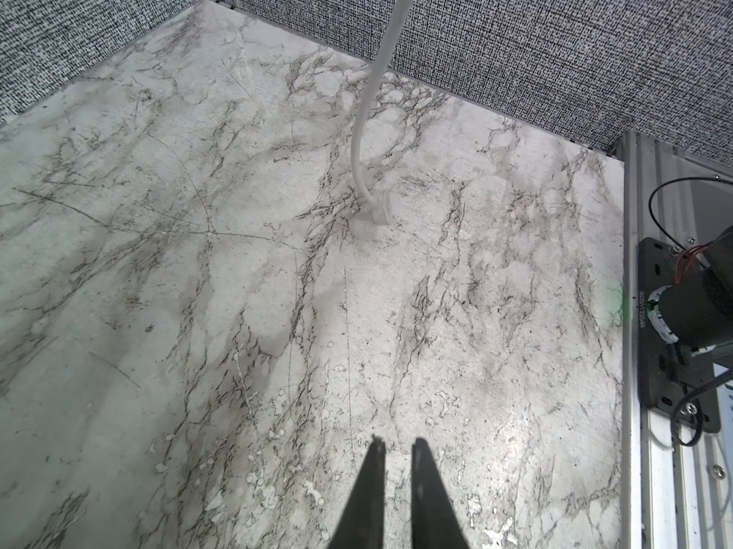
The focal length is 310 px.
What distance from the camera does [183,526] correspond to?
21.7cm

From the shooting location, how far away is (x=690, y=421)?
9.97 inches

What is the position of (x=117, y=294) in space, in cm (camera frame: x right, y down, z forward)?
(-21.4, 1.7, 28.7)

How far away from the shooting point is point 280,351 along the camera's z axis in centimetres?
27.3

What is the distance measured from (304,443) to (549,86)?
0.558 m

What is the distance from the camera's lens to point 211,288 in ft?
0.967

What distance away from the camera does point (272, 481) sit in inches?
9.07

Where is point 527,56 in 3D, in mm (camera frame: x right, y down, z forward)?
(239, -302, 440)

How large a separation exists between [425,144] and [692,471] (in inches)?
16.32

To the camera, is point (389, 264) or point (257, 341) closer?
point (257, 341)

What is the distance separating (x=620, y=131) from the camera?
459 mm

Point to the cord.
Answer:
(357, 141)

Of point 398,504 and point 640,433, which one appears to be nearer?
point 398,504

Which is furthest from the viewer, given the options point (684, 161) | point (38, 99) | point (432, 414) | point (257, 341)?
point (684, 161)

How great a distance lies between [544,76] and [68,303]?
0.626 meters

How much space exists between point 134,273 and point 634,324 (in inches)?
19.45

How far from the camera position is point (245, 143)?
1.239 ft

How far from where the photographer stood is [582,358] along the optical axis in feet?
0.933
